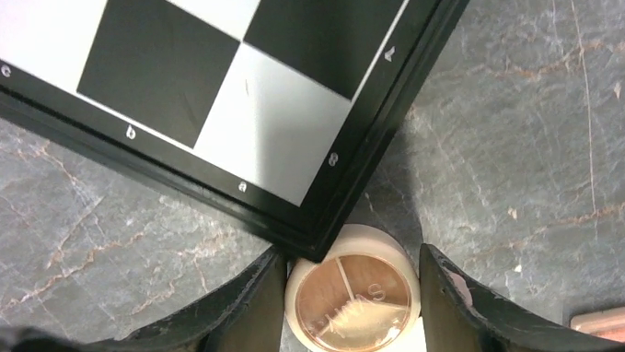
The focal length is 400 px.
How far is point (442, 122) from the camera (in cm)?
14.2
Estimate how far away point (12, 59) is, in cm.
10.8
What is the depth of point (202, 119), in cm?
11.6
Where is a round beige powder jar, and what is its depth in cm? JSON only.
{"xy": [353, 294], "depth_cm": 13.3}
